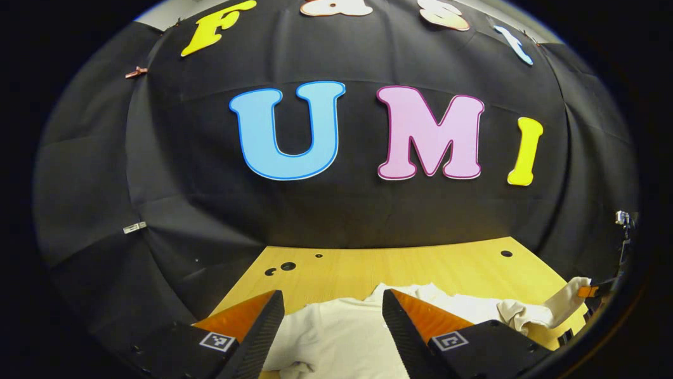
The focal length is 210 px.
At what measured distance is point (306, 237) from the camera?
69.3 cm

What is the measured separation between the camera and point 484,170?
0.550 metres

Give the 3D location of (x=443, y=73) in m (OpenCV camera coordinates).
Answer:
(0.318, -0.404, 0.454)

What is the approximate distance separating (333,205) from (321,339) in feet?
1.441

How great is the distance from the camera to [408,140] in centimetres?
53.4

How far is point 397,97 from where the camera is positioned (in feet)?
1.613

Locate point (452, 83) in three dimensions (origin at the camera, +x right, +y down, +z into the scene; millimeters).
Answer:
(348, -372, 462)

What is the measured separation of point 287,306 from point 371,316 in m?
0.219

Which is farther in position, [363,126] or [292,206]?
[292,206]

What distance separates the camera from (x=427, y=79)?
1.536 feet

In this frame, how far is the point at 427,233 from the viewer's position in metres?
0.657

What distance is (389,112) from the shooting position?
1.668ft

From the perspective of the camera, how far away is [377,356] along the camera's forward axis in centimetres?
25.7

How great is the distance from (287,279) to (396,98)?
68.2 centimetres

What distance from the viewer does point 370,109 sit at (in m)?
0.513

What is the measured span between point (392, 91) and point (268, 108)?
34.3 centimetres

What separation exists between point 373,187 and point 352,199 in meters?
0.080

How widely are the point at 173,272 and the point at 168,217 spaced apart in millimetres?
246

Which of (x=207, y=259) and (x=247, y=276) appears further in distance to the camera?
(x=207, y=259)

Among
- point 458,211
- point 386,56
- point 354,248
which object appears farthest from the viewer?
point 354,248

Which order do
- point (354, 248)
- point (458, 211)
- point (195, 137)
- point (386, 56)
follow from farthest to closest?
point (354, 248) > point (458, 211) > point (195, 137) > point (386, 56)

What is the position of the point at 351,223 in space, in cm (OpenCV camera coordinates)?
(5.1, 12.9, 66.5)
